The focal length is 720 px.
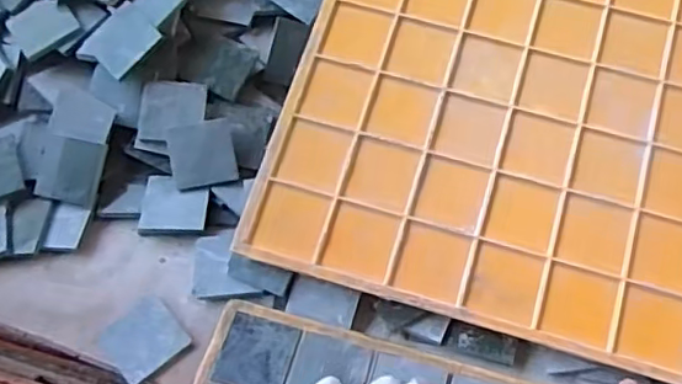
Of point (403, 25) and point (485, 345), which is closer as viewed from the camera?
point (485, 345)

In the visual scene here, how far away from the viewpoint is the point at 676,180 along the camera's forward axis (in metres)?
0.511

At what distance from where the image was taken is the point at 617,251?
1.636ft

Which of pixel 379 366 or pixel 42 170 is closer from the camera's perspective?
pixel 379 366

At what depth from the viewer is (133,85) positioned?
1.883ft

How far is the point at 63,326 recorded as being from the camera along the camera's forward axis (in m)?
0.535

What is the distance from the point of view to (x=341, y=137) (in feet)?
1.787

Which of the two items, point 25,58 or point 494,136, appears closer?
point 494,136

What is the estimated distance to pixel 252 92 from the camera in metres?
0.604

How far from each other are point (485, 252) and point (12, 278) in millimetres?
350

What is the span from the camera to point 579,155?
524mm

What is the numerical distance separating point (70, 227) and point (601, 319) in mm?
402

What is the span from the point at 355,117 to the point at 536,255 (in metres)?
0.169

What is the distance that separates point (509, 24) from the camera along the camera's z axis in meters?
0.559

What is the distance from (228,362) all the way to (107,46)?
266 millimetres

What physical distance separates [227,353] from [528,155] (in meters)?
0.261

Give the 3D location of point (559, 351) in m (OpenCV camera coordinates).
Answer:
(0.155, 0.112, 0.502)

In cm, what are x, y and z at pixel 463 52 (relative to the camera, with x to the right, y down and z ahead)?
(9.8, -11.0, 55.7)

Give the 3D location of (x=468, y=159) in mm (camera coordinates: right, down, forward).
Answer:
(96, -25, 532)

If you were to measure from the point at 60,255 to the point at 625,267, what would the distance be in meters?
0.417

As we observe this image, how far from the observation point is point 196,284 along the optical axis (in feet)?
1.802
